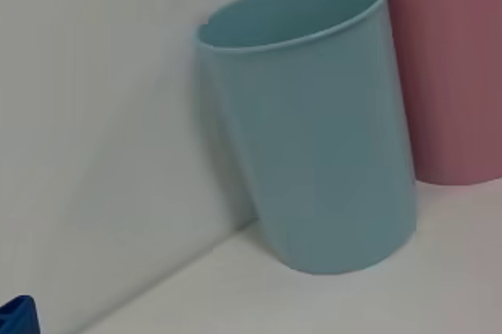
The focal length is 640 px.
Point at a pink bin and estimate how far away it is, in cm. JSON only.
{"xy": [459, 10], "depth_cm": 53.6}
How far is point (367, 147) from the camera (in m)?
0.509
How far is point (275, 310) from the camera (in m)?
0.542
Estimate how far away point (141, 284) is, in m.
0.607
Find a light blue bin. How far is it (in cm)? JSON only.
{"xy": [310, 97], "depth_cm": 47.7}
